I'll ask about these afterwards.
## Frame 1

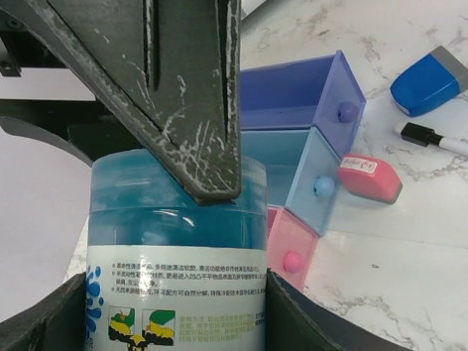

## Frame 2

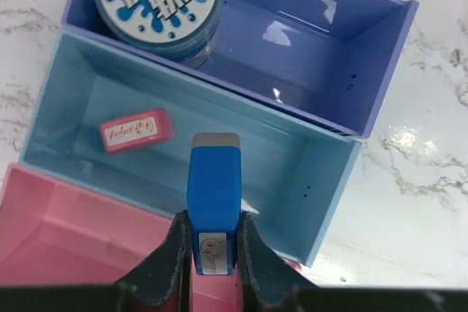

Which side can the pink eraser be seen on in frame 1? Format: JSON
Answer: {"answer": "right"}
